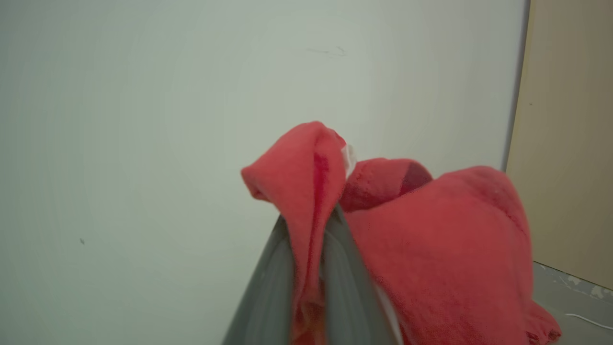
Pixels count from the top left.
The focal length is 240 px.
hey which is further back, point [414, 38] or point [302, 86] point [414, 38]
Range to point [210, 209]? 365 millimetres
point [101, 280] further than 500 millimetres from cam no
